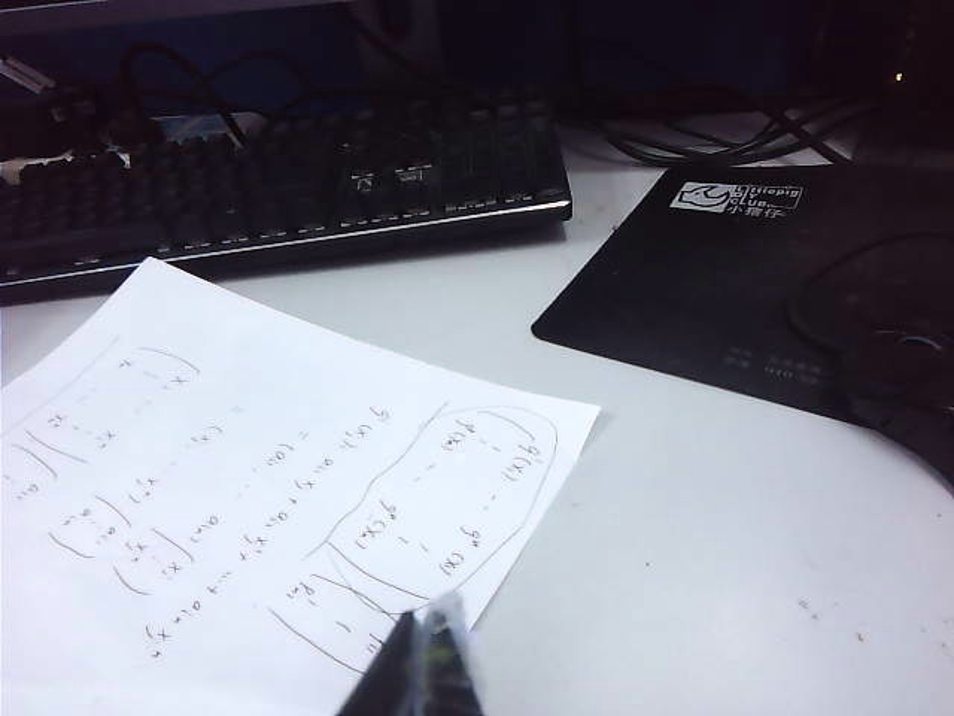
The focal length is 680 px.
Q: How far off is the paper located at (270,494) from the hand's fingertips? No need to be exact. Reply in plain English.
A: 8 in in a straight line.
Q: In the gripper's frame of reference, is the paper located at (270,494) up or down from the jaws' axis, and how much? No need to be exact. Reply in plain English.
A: It's 4 in down in the gripper's frame.
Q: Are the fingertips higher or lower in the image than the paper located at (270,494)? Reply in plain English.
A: In the image, the fingertips appear lower than the paper located at (270,494).
